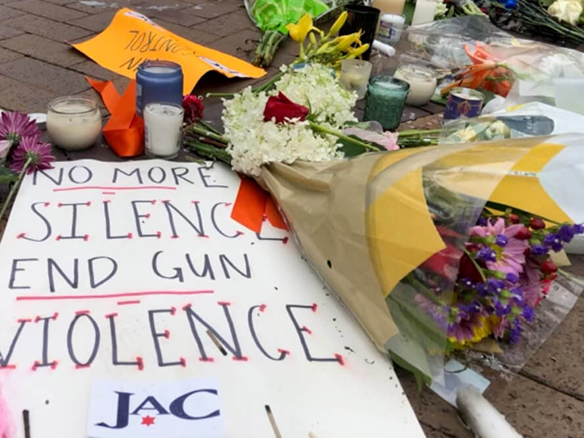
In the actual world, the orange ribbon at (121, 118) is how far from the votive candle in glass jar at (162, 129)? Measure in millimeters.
82 mm
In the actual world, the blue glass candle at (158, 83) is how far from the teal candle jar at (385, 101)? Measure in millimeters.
360 mm
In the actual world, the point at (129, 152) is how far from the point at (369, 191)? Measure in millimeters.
413 mm
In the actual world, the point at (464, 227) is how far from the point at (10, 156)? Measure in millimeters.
607 mm
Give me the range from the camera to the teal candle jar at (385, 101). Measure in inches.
56.1 in
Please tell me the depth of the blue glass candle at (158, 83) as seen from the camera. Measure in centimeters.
131.5 cm
